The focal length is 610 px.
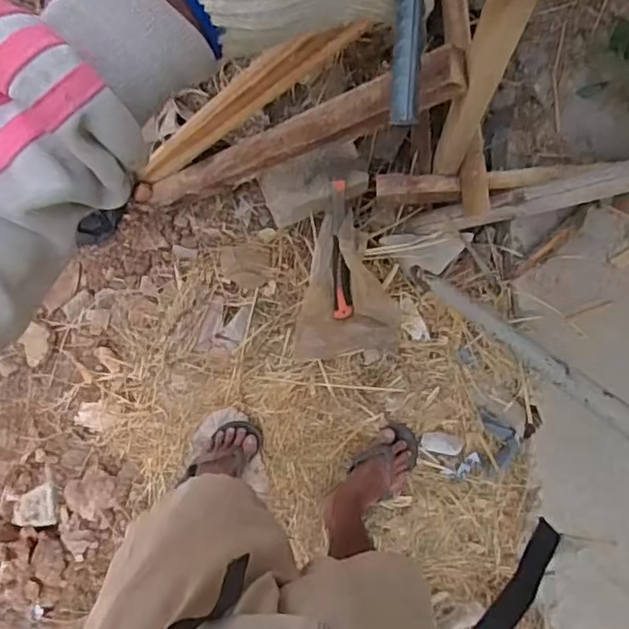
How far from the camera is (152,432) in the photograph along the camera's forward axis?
1403 mm

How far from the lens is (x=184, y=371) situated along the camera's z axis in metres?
1.40

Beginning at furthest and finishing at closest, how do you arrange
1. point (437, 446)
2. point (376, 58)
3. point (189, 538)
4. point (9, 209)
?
point (437, 446)
point (376, 58)
point (189, 538)
point (9, 209)

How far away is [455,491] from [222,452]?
505mm

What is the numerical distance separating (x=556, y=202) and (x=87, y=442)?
1.14 metres

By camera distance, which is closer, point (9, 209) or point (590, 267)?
point (9, 209)

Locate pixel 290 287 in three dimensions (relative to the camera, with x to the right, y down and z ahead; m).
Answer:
(-0.053, -0.060, 1.365)

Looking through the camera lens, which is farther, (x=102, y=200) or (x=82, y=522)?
(x=82, y=522)

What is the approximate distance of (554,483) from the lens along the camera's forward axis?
1260 millimetres

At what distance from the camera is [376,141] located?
1356 mm

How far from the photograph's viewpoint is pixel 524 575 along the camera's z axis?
0.48m

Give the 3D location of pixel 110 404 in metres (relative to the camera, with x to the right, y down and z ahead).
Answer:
(-0.471, 0.208, 1.421)

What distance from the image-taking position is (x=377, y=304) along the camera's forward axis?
1294 millimetres

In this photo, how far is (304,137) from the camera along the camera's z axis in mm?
1091

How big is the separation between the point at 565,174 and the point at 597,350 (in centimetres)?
36.4

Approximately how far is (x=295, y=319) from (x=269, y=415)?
22.0 centimetres

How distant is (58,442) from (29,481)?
0.11 meters

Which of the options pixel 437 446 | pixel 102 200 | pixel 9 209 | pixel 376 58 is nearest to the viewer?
pixel 9 209

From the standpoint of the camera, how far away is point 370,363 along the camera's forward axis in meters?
1.34

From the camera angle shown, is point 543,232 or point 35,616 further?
point 35,616

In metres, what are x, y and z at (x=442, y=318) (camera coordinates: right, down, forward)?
(0.275, 0.008, 1.326)

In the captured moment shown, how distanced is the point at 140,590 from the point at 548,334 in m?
0.96

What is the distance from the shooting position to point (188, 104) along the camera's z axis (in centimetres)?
131.5
